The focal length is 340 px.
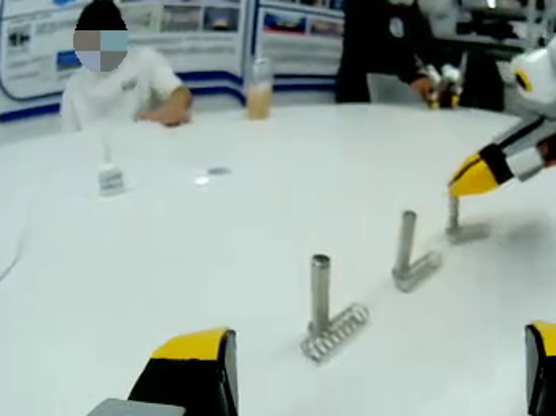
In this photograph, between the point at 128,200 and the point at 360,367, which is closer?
the point at 360,367

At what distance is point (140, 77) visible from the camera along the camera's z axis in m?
1.079

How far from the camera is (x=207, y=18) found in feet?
6.356

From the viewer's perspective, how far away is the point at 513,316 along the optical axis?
0.659ft

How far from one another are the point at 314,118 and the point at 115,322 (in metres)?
0.863

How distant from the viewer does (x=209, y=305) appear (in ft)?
0.803

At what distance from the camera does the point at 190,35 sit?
1.937 m

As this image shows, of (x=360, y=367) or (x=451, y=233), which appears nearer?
(x=360, y=367)

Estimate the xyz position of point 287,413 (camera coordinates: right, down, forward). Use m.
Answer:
(-0.003, 0.111, 0.160)

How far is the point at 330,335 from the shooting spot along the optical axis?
0.685ft

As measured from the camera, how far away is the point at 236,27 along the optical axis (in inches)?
81.25

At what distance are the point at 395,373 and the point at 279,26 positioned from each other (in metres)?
2.471

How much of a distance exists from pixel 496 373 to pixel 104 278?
30.7 centimetres

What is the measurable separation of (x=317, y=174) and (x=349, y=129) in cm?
38.4

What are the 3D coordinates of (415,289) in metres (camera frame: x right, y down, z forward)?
(0.106, 0.068, 0.250)

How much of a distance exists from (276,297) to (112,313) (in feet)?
0.431

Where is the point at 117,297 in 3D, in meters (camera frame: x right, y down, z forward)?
(-0.135, 0.073, 0.248)

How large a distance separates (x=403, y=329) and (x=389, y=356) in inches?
1.13

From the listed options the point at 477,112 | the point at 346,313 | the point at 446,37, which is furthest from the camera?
the point at 446,37

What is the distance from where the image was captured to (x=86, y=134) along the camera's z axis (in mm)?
789

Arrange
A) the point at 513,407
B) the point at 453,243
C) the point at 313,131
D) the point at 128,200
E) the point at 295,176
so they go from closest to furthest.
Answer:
1. the point at 513,407
2. the point at 453,243
3. the point at 128,200
4. the point at 295,176
5. the point at 313,131

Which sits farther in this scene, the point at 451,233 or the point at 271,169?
the point at 271,169

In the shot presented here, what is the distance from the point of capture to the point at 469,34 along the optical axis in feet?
6.478
